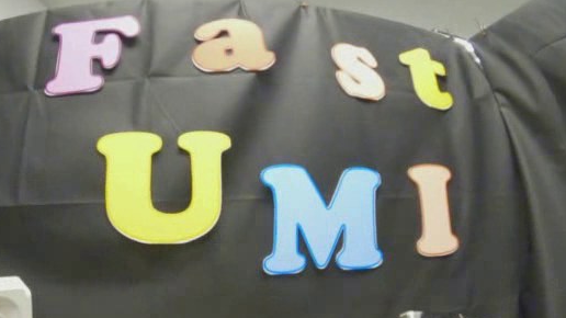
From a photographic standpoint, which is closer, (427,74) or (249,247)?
(249,247)

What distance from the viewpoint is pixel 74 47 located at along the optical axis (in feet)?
3.00

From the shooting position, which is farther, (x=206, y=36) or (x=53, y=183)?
(x=206, y=36)

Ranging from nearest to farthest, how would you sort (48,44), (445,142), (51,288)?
1. (51,288)
2. (48,44)
3. (445,142)

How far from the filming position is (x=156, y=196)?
84.3 centimetres

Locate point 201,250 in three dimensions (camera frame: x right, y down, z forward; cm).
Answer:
(-20.1, 26.0, 82.9)

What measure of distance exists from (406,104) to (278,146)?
52.3 centimetres

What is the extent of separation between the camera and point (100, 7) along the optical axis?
1004 millimetres

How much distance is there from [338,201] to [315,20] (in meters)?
0.71

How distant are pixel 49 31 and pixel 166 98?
510 millimetres

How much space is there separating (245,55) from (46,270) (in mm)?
910

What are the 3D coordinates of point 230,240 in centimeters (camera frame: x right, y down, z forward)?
(-13.0, 23.5, 85.8)

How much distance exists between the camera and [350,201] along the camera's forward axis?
973 mm

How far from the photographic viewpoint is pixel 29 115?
0.80 m

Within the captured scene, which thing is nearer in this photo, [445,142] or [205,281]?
[205,281]

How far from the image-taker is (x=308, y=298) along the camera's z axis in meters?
0.86

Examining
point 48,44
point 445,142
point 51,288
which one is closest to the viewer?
point 51,288

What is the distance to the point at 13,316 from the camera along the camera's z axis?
0.28 meters

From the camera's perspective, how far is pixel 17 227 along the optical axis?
2.267ft

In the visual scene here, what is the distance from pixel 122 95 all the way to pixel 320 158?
0.59 metres

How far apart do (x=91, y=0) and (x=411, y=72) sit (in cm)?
240.4

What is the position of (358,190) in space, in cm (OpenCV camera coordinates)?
(21.8, 9.0, 99.2)

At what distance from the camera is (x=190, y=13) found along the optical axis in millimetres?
1070
